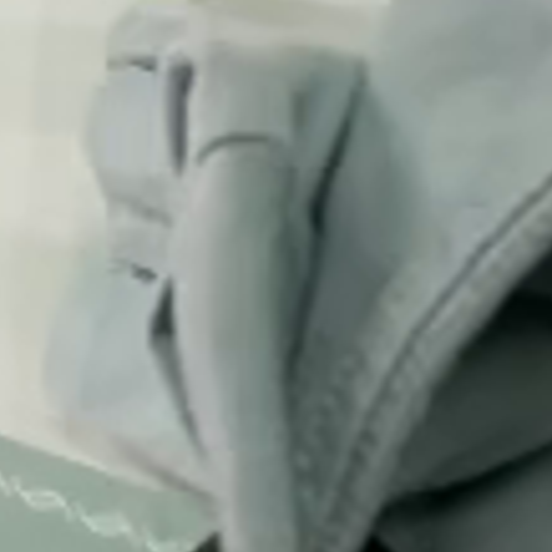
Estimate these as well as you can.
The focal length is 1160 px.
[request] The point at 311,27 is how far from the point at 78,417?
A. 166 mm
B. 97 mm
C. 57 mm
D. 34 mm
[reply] A
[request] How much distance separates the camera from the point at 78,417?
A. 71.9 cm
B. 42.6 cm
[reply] B
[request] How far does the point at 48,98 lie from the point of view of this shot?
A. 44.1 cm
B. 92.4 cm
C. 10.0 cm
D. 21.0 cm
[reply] A
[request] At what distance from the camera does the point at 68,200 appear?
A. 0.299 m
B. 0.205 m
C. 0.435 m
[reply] C
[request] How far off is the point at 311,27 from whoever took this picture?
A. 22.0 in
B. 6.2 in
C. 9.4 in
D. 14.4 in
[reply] D
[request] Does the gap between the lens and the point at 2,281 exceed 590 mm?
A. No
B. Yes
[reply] A
